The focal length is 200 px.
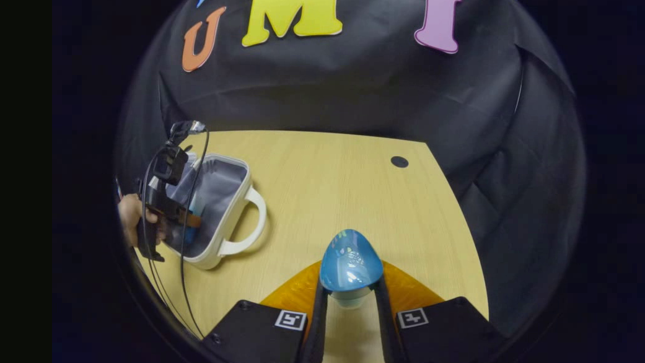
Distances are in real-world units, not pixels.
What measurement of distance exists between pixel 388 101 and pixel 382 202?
1.197ft

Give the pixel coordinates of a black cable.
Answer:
(181, 267)

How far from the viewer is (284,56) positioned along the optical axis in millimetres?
475

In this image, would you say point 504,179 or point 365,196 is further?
point 504,179

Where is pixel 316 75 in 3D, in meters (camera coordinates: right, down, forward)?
(-0.031, -0.359, 0.503)

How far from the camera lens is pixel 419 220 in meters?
0.372

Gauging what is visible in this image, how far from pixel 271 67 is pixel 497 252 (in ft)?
4.347

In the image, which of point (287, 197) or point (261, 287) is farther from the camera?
point (287, 197)

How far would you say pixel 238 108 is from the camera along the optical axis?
659 mm

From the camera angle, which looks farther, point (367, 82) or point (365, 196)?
point (367, 82)

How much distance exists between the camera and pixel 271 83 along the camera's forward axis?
55.4cm

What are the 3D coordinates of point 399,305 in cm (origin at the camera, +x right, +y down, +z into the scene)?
(3.5, 7.2, 7.3)

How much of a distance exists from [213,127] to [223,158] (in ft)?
1.369

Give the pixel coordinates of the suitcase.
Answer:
[225,206]

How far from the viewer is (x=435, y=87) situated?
0.469 metres

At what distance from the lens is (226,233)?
31.6 centimetres

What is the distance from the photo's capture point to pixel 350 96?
0.540m

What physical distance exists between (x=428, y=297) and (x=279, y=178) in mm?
449

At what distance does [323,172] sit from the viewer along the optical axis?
1.633 feet

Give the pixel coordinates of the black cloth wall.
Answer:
(349, 82)
